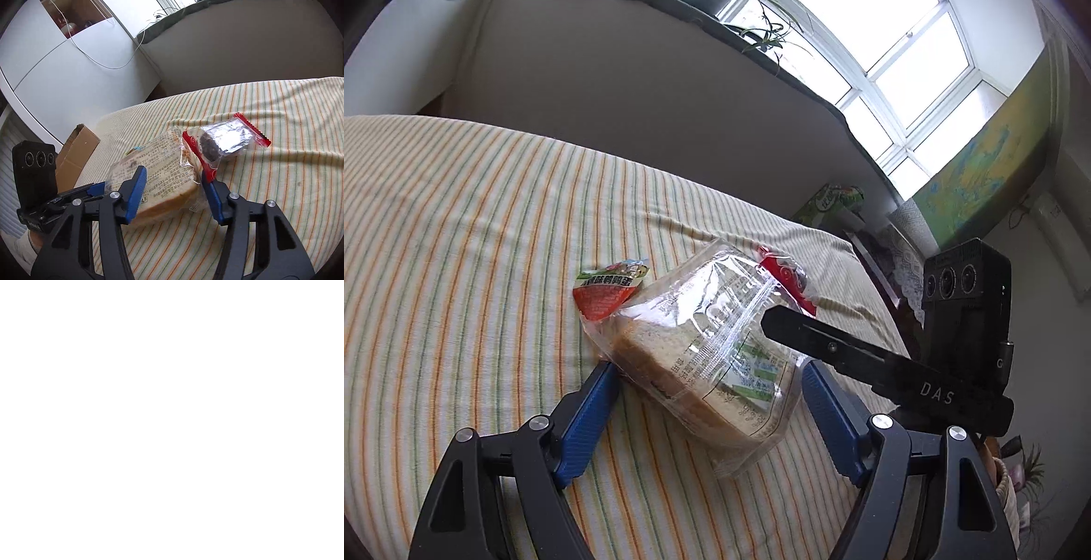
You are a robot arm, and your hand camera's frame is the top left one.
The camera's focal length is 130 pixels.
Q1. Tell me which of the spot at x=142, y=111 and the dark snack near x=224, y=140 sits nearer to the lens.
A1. dark snack near x=224, y=140

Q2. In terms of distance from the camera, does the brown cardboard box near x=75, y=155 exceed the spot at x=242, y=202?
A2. yes

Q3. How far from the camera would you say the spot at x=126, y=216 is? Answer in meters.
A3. 0.064

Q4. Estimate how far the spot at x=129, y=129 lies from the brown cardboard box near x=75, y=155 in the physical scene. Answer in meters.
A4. 0.172

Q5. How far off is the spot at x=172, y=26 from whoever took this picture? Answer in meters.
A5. 0.453

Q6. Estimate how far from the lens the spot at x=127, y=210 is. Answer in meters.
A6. 0.068

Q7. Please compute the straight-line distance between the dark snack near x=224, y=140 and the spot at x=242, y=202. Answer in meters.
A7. 0.053

